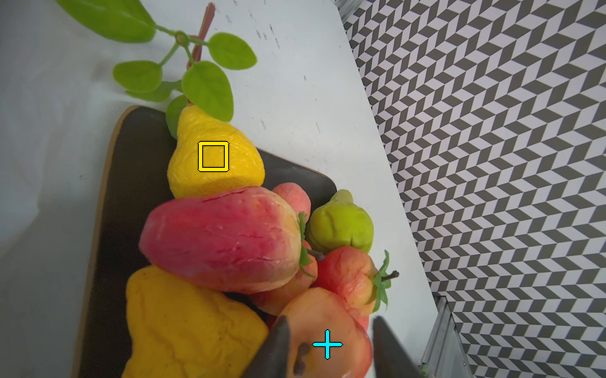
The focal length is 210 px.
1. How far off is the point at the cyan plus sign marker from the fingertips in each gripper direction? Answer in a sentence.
Travel 0.3 cm to the right, 1.7 cm down and 0.4 cm forward.
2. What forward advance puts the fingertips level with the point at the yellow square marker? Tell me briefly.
Around 6.1 cm forward.
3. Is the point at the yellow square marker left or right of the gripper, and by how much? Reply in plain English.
6.2 cm to the left to line up with the point at the yellow square marker.
